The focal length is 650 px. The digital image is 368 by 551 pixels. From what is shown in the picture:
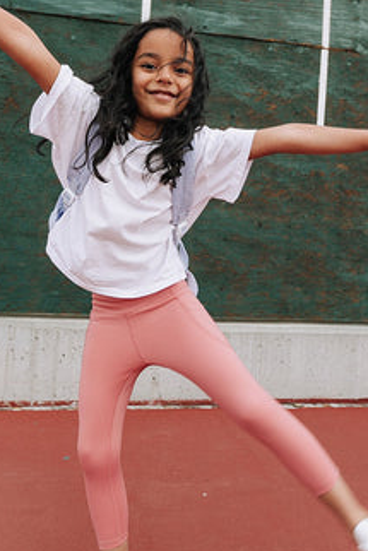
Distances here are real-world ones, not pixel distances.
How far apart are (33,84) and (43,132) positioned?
2231 mm

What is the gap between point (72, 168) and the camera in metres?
1.81

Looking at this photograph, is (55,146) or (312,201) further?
(312,201)

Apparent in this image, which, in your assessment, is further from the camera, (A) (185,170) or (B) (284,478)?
(B) (284,478)

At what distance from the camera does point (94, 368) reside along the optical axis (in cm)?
186

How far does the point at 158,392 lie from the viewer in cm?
386

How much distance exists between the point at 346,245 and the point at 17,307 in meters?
2.10

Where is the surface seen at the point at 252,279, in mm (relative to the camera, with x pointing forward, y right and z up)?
(4142, 432, -21)

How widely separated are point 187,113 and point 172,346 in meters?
0.66

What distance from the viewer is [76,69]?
12.4 ft

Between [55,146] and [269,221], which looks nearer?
[55,146]

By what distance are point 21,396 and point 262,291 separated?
1.56m

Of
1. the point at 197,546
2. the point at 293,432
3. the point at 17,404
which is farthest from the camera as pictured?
the point at 17,404

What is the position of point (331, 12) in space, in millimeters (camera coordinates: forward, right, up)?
(4086, 959, 1707)

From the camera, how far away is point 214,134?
1.87 m

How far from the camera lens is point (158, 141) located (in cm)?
183

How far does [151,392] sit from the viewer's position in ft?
12.7

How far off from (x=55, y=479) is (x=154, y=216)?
5.16ft

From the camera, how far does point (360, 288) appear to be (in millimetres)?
4289

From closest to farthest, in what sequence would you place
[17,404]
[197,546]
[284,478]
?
[197,546] < [284,478] < [17,404]

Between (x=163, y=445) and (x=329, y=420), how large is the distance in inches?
41.1

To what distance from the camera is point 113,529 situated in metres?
1.94

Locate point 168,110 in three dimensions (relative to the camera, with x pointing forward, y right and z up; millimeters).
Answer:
(1782, -43, 460)
